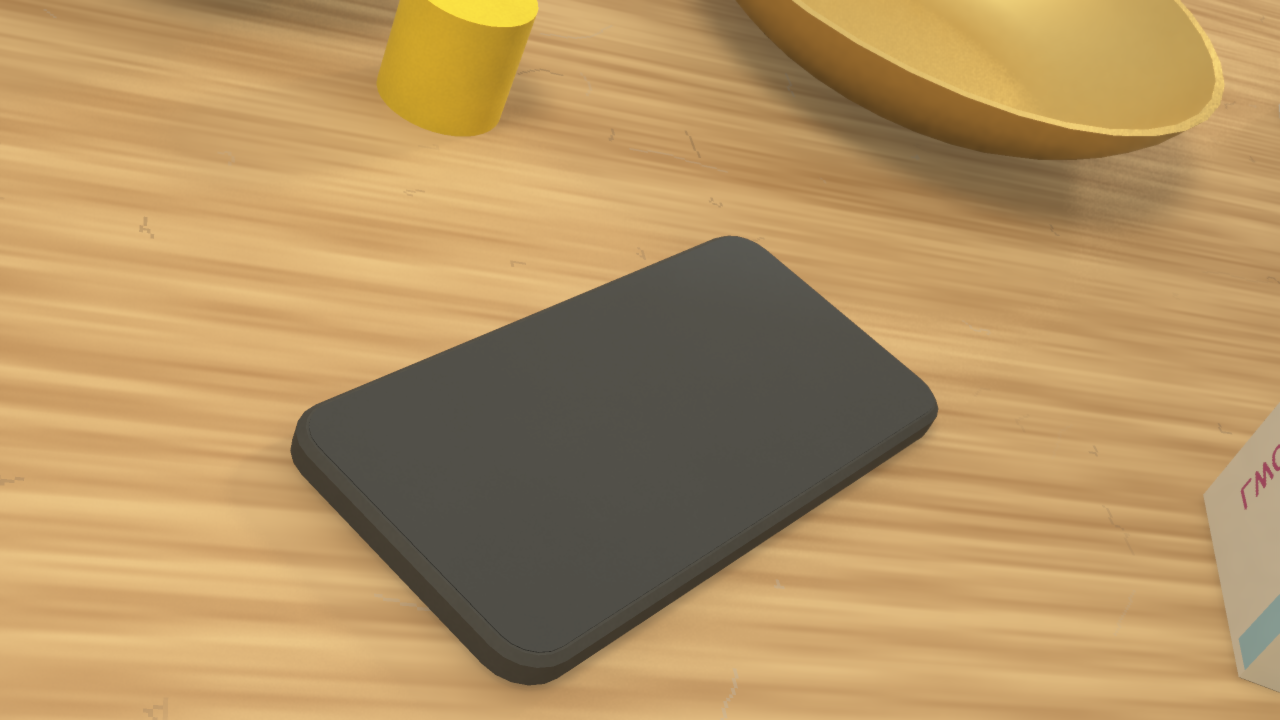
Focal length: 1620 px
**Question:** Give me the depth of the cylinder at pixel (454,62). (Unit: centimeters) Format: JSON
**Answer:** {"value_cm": 38}

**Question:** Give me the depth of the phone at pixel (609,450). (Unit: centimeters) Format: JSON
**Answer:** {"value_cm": 32}

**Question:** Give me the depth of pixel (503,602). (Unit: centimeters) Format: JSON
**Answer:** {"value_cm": 28}

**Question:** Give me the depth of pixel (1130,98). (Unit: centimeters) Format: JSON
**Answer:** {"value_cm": 51}

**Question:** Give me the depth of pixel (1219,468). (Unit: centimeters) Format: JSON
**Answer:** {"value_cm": 41}

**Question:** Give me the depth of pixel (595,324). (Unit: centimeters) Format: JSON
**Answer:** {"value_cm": 35}

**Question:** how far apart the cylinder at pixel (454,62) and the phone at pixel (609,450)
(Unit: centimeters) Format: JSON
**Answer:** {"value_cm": 11}

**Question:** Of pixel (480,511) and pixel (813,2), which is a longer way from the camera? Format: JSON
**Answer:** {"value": "pixel (813,2)"}

